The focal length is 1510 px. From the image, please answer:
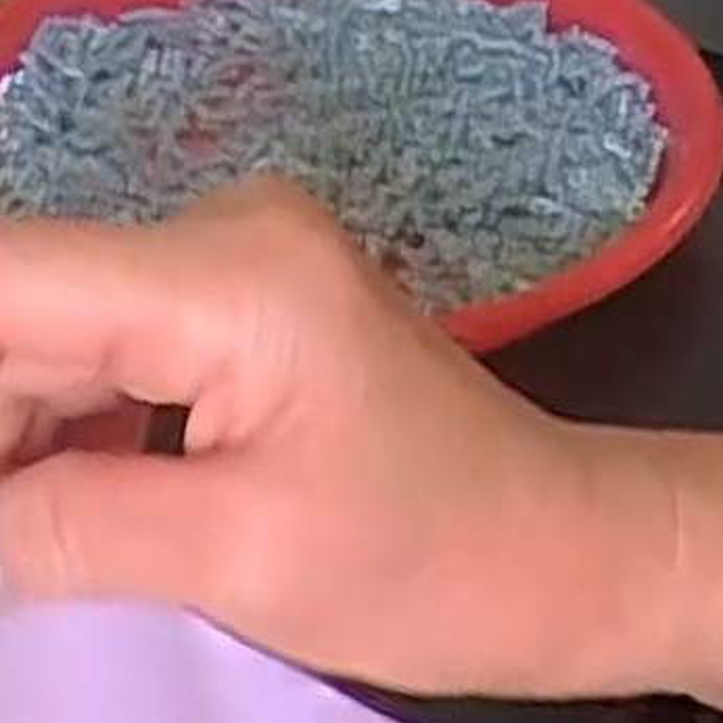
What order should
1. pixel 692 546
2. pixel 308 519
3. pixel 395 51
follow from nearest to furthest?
pixel 308 519 < pixel 692 546 < pixel 395 51

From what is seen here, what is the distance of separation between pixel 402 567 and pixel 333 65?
0.925ft

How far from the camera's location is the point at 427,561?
0.750 ft

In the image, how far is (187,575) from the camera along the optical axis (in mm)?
229

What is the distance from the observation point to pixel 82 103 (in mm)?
480

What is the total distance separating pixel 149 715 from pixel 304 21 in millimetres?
279

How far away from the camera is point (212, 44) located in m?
0.52

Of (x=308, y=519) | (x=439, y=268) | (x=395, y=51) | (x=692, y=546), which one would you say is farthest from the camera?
(x=395, y=51)

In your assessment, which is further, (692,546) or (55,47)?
(55,47)

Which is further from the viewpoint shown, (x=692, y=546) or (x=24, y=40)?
(x=24, y=40)

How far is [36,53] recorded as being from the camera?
49.2 cm

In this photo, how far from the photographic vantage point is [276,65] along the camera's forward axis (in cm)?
49.9

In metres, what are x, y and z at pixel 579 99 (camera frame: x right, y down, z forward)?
(0.068, -0.082, 0.474)

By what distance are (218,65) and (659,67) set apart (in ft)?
0.47

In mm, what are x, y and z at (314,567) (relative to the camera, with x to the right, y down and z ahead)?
(-7, 30, 224)

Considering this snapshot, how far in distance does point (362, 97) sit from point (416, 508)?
0.881 feet

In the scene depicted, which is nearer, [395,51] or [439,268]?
[439,268]

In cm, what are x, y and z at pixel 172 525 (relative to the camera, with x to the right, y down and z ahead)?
(-2.8, 2.5, 22.6)

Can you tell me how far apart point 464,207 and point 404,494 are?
22.6cm

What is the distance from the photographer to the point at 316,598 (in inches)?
8.97

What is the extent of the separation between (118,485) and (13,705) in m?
0.10

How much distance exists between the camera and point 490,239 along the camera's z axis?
42.9 centimetres

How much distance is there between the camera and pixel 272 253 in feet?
0.72
